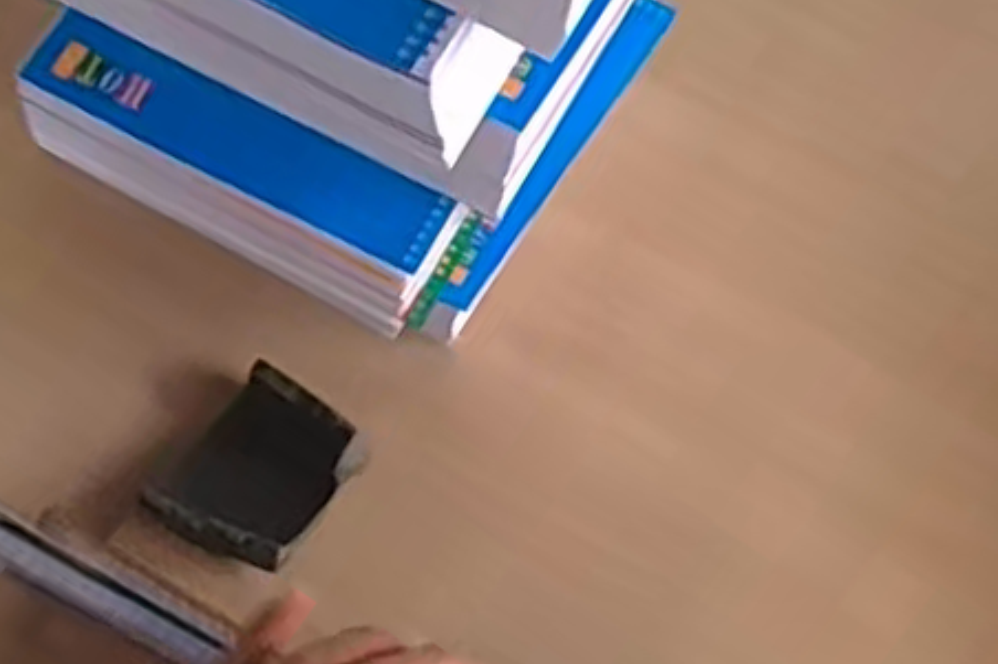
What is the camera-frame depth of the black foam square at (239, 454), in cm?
62.3
